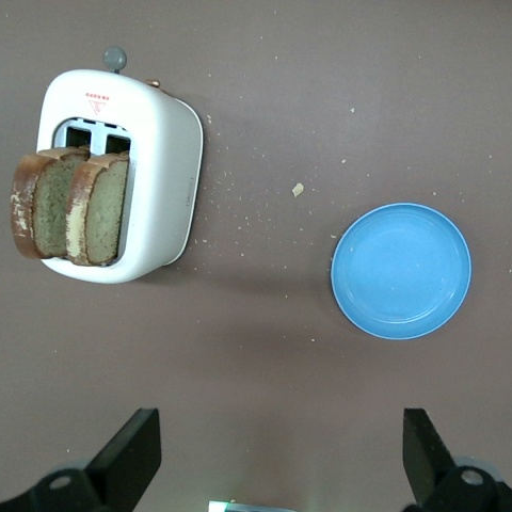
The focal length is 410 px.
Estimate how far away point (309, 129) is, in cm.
57.3
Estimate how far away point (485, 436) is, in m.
0.66
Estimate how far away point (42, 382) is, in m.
0.65
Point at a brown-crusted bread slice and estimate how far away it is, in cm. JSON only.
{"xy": [43, 175], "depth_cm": 36.4}
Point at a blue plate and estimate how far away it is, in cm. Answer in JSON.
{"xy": [401, 267], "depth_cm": 60.5}
